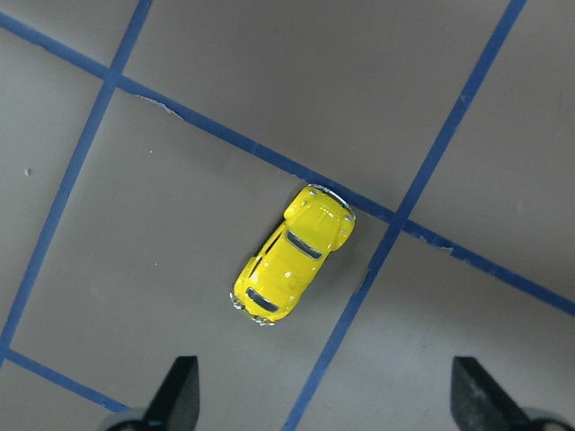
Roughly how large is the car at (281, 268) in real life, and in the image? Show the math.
Physical span ≈ 10.3 cm
Opposite edges: (246, 314), (338, 196)
Span in the image = sqrt((338 - 246)^2 + (314 - 196)^2) = 150 px
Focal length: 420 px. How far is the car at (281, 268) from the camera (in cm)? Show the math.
Distance = focal length * physical span / span in the image = 420 * 10.3 / 150 = 28.8 cm
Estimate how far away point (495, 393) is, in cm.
11.8
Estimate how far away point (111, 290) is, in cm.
29.8
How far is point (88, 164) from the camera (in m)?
0.287
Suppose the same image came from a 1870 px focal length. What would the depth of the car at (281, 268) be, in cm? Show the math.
Distance = focal length * physical span / span in the image = 1870 * 10.3 / 150 = 128.4 cm
